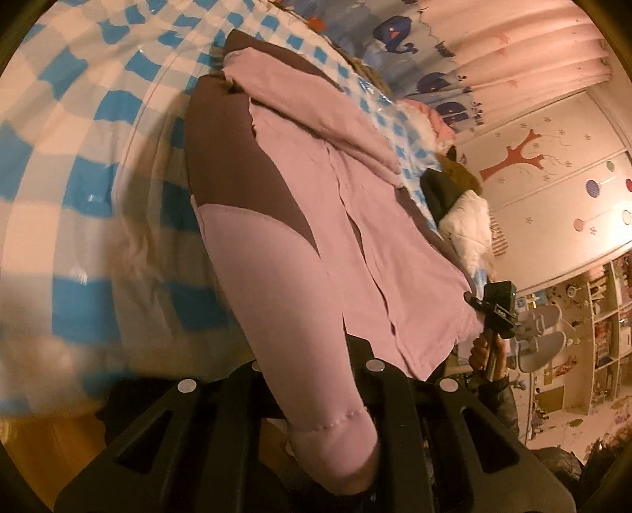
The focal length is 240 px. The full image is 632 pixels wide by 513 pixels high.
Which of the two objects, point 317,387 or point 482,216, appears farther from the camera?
point 482,216

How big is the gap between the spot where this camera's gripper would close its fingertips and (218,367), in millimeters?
125

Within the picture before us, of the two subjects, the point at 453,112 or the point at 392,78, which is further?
the point at 453,112

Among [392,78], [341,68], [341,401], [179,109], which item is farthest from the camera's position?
[392,78]

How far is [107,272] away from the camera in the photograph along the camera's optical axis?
5.65 inches

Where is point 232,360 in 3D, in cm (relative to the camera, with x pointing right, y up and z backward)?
(-7.6, -9.8, -20.5)

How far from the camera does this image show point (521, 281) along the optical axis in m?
1.259

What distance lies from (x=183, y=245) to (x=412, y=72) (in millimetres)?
1395

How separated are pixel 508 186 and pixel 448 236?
1.245 m

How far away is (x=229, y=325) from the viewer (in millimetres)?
218

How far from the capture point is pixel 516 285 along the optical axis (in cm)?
128.6

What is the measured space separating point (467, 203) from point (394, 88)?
2.559 feet

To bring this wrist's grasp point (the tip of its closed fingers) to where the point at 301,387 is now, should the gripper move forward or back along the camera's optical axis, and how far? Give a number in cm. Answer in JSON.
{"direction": "back", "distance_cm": 5.5}

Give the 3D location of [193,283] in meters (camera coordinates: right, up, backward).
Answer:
(-0.110, -0.024, -0.204)

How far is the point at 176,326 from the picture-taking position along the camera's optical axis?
0.178m

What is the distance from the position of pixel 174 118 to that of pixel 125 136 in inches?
3.17

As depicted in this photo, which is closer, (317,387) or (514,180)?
(317,387)

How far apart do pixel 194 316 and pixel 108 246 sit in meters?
0.100

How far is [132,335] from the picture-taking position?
144mm

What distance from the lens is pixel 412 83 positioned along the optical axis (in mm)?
1019

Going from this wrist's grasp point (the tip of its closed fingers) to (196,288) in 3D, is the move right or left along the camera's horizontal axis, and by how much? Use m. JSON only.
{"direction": "left", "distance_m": 0.107}

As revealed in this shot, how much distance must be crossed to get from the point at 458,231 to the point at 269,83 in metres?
0.792

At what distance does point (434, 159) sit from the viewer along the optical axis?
111.9 cm

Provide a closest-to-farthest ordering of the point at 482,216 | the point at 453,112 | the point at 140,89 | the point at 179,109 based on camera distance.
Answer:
the point at 140,89 < the point at 179,109 < the point at 482,216 < the point at 453,112

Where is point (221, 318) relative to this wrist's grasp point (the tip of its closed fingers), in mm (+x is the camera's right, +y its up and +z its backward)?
(-87, -23, -83)

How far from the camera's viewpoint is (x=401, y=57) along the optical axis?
0.852 metres

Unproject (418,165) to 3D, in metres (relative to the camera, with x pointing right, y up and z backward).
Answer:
(0.482, 0.418, -0.986)
